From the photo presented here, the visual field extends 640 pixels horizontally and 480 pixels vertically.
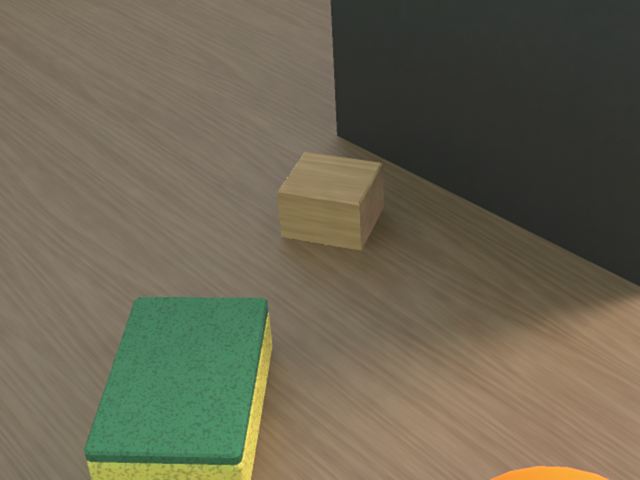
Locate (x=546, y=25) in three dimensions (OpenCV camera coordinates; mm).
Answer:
(101, -95, 453)

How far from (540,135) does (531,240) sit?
5.8 centimetres

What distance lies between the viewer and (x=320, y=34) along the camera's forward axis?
0.720 metres

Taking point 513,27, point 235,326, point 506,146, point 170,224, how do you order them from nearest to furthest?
point 235,326 < point 513,27 < point 506,146 < point 170,224

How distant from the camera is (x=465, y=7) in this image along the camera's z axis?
48.5cm

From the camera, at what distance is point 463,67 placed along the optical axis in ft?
1.652

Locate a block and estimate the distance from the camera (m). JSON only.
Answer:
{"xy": [331, 200], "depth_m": 0.501}

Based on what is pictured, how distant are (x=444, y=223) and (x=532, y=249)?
0.048 meters

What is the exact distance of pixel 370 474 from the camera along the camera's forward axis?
15.67 inches

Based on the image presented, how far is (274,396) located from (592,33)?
0.206 metres

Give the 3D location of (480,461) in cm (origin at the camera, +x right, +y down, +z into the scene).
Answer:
(6.3, 8.7, 40.0)

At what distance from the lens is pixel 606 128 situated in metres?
0.454

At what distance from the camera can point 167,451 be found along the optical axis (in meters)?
0.375

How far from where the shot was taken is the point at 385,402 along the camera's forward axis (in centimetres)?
42.9

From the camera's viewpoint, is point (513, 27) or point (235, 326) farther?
point (513, 27)

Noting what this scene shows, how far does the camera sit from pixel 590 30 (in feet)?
1.434

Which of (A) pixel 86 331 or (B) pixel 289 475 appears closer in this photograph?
(B) pixel 289 475

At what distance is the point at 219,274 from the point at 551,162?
0.170m
